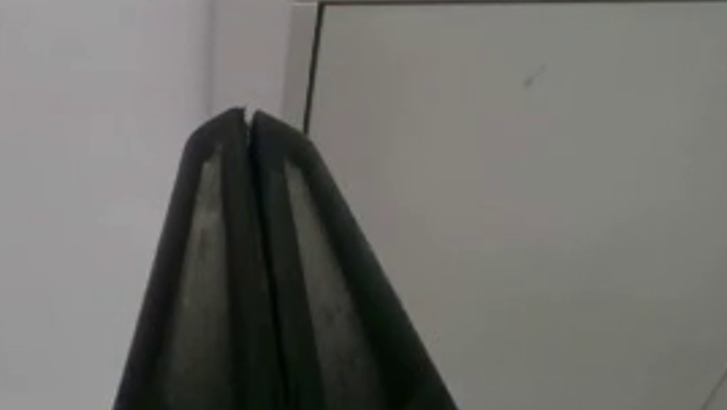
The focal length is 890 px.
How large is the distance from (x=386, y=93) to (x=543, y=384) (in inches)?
9.59

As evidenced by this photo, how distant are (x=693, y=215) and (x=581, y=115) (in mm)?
100

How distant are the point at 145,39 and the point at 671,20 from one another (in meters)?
0.402

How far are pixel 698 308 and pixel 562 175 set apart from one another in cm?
14.6

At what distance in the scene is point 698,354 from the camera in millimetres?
548

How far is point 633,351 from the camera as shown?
533 millimetres

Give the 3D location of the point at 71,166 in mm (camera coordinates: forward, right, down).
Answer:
(715, -248, -32)

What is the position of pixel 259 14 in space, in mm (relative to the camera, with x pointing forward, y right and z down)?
(405, -50, -88)

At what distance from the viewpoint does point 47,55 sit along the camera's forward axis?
0.645 metres

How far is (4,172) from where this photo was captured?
2.301ft

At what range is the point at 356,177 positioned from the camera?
0.390 m

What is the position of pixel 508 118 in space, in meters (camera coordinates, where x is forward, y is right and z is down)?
(0.392, 0.058, -0.037)

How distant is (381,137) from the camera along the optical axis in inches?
14.93

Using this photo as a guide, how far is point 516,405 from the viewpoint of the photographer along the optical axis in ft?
1.792

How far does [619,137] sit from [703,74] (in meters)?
0.041

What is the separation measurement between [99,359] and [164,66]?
355 millimetres

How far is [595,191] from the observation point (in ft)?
1.432

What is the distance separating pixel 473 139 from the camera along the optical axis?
0.394m
